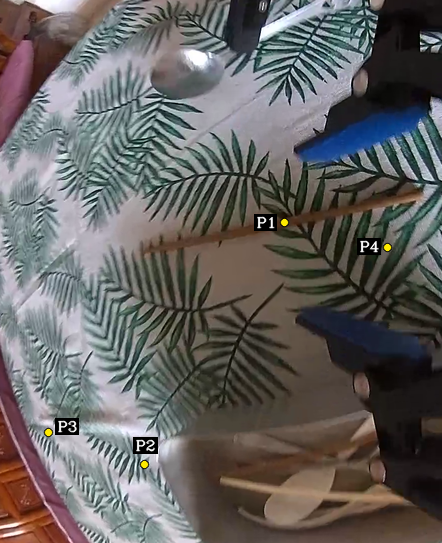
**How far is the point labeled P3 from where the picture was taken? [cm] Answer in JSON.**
{"value_cm": 36.9}

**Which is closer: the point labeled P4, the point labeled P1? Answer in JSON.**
{"value": "point labeled P4"}

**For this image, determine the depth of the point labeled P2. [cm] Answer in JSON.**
{"value_cm": 26.3}

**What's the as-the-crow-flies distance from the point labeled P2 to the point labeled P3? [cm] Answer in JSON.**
{"value_cm": 21.8}

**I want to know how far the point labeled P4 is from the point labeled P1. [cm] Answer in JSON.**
{"value_cm": 6.6}

